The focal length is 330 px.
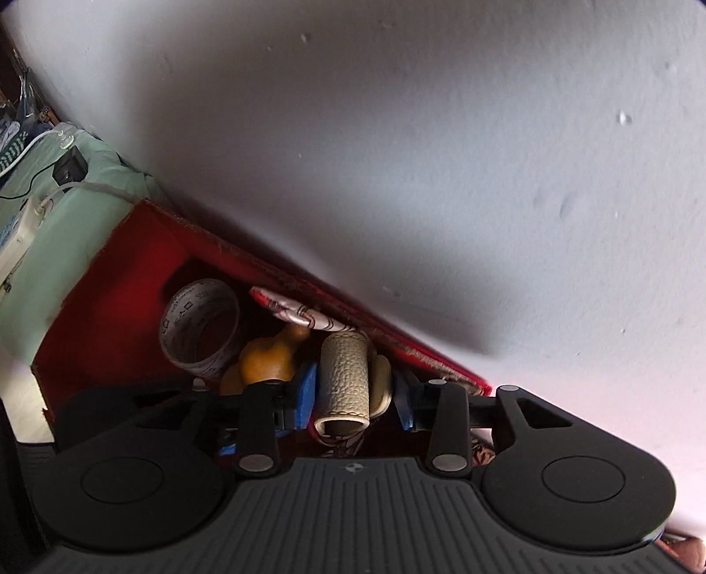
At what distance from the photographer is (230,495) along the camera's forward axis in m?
0.05

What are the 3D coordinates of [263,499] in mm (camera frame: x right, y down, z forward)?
(-16, 38, 49)

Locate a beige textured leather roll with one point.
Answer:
(344, 376)

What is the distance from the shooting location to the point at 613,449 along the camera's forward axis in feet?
0.16

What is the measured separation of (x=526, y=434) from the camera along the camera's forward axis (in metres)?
0.06

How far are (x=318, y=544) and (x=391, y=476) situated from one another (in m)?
0.02

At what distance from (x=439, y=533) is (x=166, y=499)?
1.91 inches

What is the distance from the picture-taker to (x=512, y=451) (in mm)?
58

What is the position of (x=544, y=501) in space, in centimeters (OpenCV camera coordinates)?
(3.5, 3.9, 4.4)

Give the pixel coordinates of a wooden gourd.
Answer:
(269,358)

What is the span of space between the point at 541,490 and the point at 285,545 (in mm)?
48

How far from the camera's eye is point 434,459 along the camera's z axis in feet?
0.19

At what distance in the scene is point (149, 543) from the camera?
0.03m

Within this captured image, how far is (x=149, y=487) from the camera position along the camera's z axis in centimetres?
4.5

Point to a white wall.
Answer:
[442, 154]

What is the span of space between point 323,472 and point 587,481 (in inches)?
2.13

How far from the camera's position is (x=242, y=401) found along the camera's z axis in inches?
3.19
